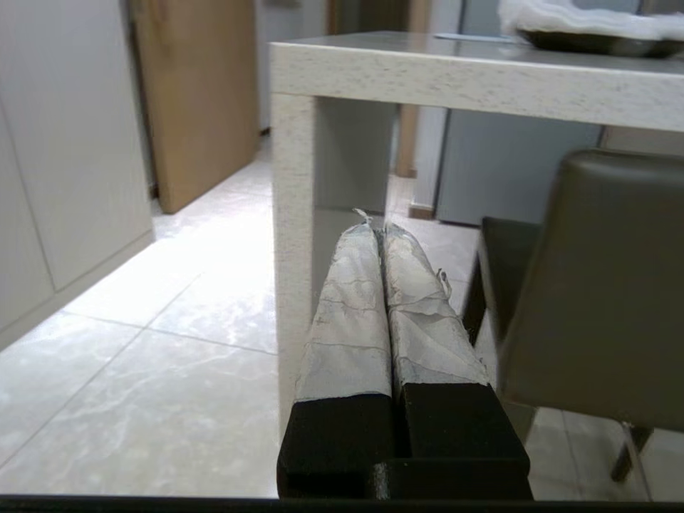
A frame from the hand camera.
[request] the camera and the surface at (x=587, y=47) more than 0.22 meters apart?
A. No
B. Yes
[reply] B. Yes
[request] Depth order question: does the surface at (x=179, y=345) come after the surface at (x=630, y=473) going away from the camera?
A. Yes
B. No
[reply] A. Yes
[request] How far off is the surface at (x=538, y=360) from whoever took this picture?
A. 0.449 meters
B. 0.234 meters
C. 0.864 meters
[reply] A. 0.449 meters
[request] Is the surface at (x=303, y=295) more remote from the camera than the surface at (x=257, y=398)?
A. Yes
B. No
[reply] B. No
